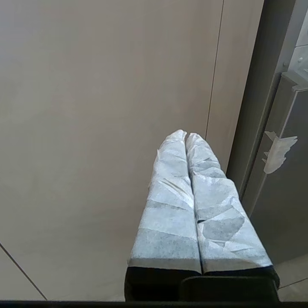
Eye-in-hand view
Question: Which is the far one, point (132, 220) or point (194, 93)?
Answer: point (132, 220)

Question: depth of point (2, 294)
(Unit: cm) Just the number.
Answer: 71.2

Question: Point (2, 294) is how far from point (51, 170) in cm? Just the number.
Answer: 44.5

